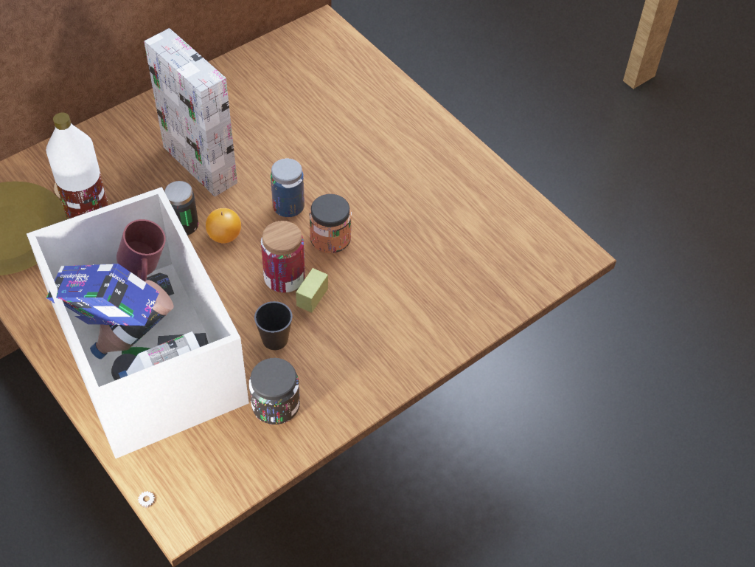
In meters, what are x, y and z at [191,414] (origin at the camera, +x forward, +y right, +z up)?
(1.989, -0.337, -0.237)

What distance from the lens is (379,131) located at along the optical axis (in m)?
2.485

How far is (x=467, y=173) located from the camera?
7.929ft

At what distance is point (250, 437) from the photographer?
2014 millimetres

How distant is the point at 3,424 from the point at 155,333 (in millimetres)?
814

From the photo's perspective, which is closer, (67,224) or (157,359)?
(157,359)

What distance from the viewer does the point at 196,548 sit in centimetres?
189.9

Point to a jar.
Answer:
(330,223)

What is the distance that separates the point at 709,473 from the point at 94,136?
167.2 cm

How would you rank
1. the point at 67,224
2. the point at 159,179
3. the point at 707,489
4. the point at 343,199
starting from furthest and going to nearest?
the point at 707,489 → the point at 159,179 → the point at 343,199 → the point at 67,224

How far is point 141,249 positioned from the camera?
2.059m

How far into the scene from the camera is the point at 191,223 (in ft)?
7.421

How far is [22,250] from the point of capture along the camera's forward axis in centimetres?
224.9

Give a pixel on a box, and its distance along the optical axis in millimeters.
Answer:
(192, 111), 2190 millimeters

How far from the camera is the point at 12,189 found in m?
2.331

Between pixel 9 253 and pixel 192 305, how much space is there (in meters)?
0.402

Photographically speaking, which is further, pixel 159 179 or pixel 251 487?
pixel 159 179

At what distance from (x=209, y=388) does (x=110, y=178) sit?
2.152 feet

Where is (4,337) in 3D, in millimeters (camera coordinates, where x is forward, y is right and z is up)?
(2797, -949, -136)
